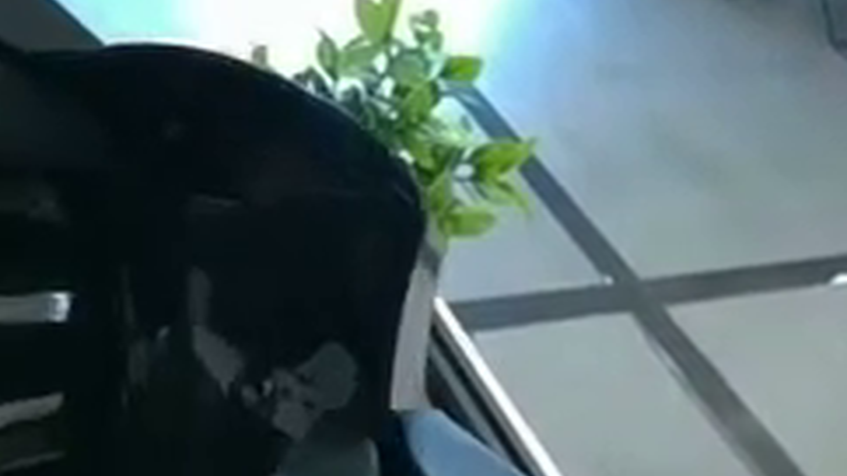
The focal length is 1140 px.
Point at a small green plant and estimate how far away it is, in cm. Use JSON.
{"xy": [386, 71], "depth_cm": 48.8}
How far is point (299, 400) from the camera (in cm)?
13.3
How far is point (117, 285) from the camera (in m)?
0.146
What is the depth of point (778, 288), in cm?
220.0
